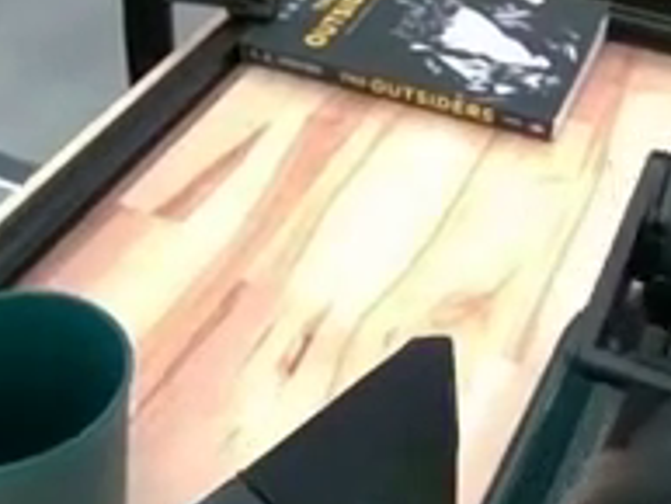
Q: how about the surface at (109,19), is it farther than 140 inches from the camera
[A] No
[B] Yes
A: A
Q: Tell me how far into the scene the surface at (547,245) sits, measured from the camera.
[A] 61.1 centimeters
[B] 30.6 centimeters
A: A
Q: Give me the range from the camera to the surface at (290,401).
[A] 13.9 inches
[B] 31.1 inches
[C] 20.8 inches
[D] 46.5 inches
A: C
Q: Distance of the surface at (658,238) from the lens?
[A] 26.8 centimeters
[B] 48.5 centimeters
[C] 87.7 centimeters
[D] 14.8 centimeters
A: A
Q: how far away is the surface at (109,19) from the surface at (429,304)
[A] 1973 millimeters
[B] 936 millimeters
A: A
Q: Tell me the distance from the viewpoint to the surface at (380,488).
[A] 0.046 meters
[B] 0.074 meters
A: B
